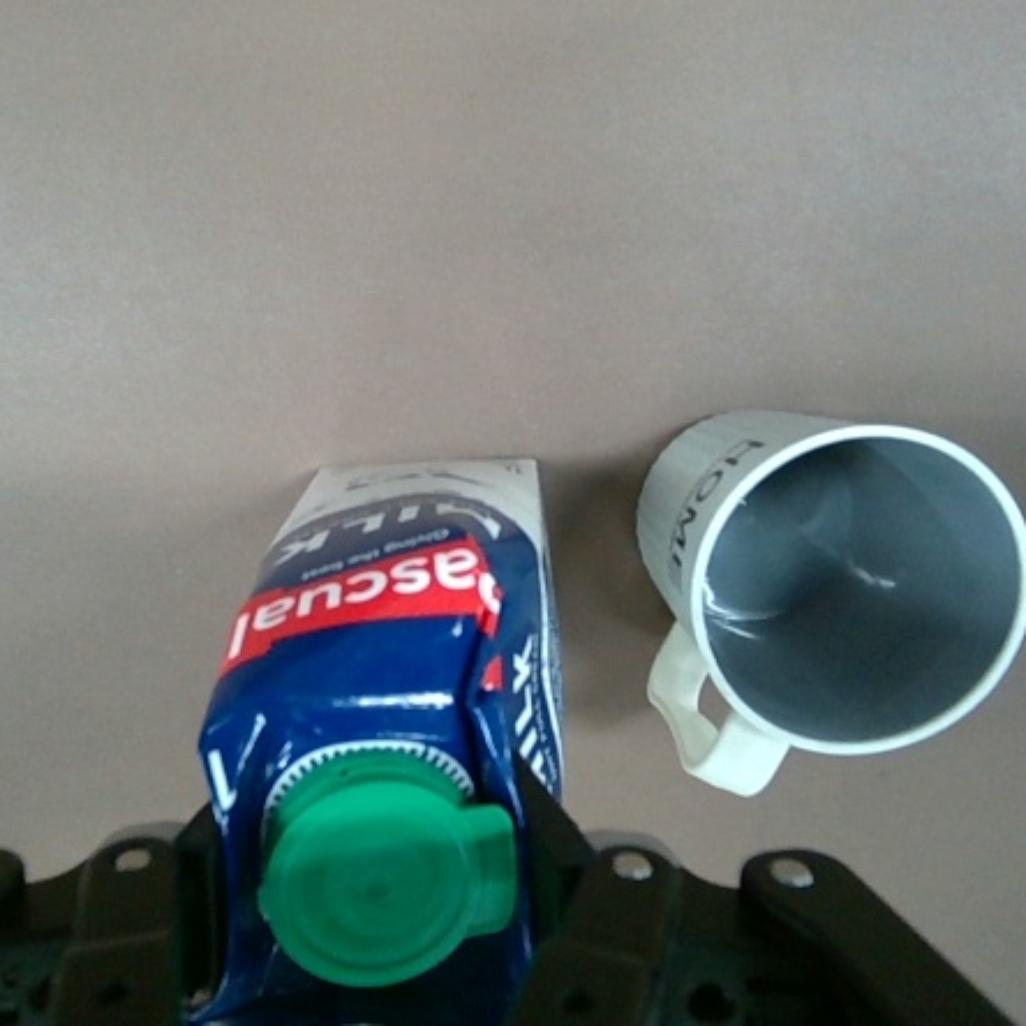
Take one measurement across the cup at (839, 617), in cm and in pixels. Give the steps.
Real size ≈ 8.5 cm
Opposite edges: (828, 420), (848, 754)
Apparent size = √((848 − 828)² + (754 − 420)²) = 335 px
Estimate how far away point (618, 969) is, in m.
0.092
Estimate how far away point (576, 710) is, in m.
0.321
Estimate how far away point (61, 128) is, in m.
0.297
